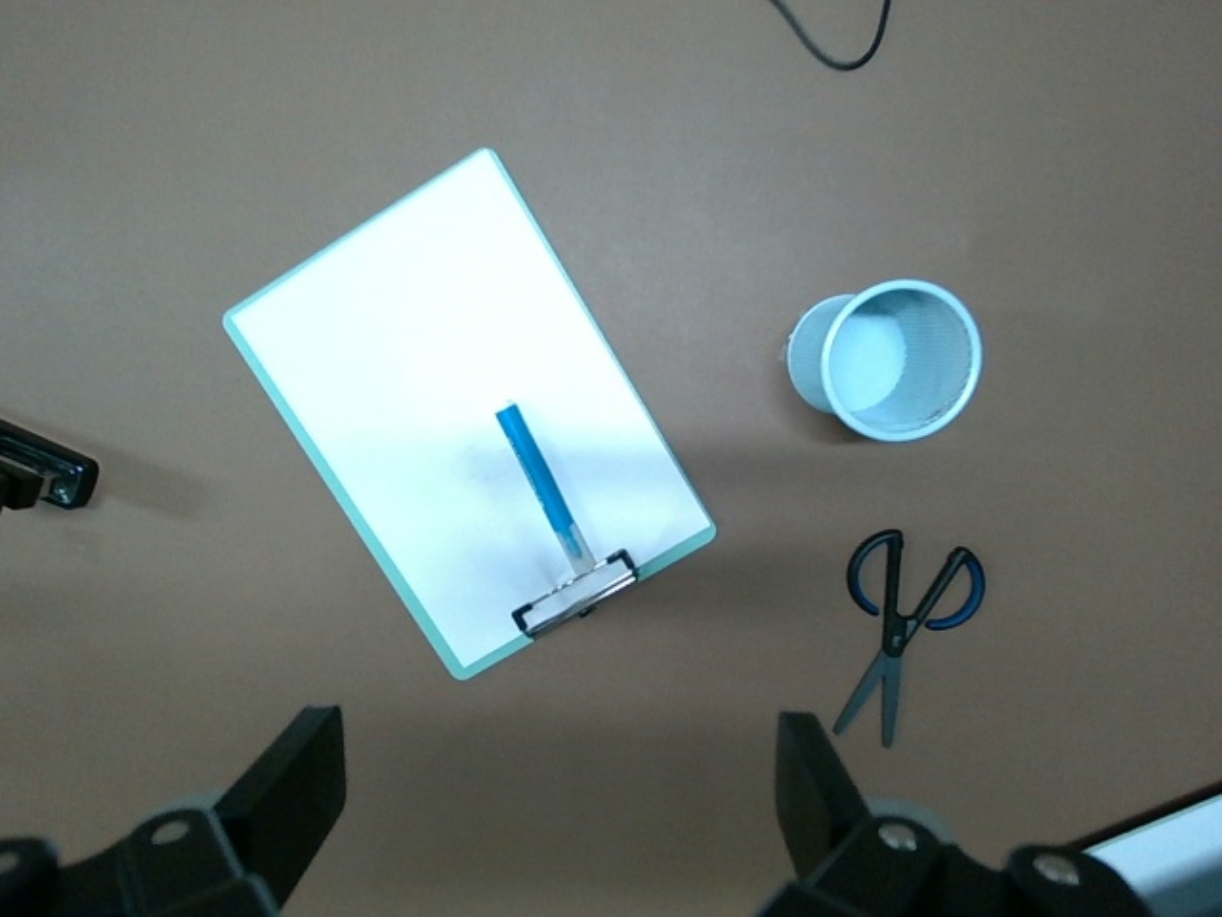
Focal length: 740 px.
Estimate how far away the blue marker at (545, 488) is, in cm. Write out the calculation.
Physical size ≈ 12.8 cm
Opposite edges: (506, 410), (587, 572)
Apparent size = √((587 - 506)² + (572 - 410)²) = 181 px
Depth = focal length · physical size / apparent size = 740 · 12.8 / 181 = 52.3 cm
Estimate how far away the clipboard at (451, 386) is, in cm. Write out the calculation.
Physical size ≈ 28.0 cm
Opposite edges: (353, 230), (568, 573)
Apparent size = √((568 - 353)² + (573 - 230)²) = 405 px
Depth = focal length · physical size / apparent size = 740 · 28.0 / 405 = 51.2 cm
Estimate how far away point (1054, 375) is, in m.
0.508
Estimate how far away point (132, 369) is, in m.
0.517
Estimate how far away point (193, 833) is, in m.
0.106
